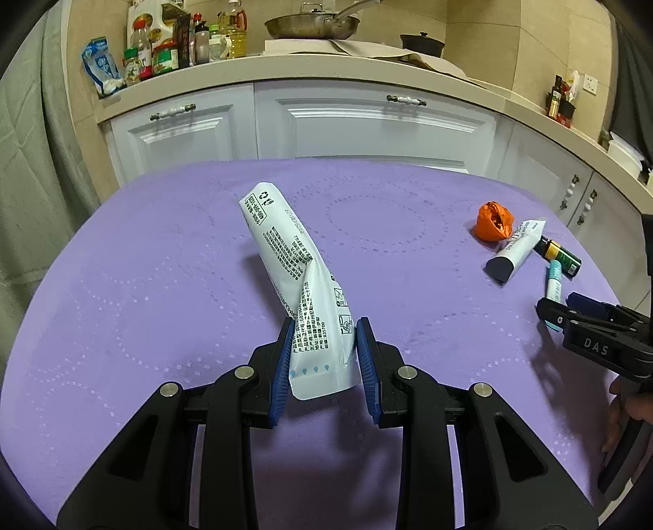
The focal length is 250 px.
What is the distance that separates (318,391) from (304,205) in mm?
200

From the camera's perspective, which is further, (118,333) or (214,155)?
(214,155)

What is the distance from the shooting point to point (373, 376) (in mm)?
77

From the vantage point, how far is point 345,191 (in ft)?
0.944

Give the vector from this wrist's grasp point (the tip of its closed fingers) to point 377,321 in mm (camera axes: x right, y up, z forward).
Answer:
(33, -4, 35)

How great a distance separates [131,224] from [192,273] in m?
0.147

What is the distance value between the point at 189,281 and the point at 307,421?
5.44 inches

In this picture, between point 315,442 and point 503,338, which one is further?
point 503,338

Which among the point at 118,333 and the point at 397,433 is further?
the point at 118,333

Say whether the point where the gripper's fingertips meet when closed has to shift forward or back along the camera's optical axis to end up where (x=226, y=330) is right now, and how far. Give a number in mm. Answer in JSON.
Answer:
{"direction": "forward", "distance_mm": 23}

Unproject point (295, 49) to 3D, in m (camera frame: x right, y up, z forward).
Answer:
(-0.091, 0.587, 0.501)

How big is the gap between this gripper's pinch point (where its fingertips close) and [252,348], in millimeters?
53

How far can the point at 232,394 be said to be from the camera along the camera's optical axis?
0.065m

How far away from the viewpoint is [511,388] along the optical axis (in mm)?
124

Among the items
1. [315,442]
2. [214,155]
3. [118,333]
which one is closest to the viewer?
[315,442]

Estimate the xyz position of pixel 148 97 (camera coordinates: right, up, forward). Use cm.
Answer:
(-42.1, 38.9, 37.4)

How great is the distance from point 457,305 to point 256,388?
161 mm

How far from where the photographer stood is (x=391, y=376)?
0.077 meters

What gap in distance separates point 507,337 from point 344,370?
5.58 inches

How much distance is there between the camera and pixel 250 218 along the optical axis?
0.152 m

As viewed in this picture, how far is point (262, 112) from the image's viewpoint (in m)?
0.516

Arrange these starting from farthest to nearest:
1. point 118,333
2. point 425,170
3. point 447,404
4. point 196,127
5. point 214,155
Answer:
point 214,155
point 196,127
point 425,170
point 118,333
point 447,404

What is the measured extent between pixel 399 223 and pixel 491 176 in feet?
2.640

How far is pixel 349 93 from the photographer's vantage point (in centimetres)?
52.4

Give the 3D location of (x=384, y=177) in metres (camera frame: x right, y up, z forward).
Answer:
(0.076, 0.118, 0.324)

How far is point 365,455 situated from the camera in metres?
0.103

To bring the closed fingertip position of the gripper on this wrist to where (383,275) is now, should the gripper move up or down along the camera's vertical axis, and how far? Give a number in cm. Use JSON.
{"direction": "up", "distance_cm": 2.5}
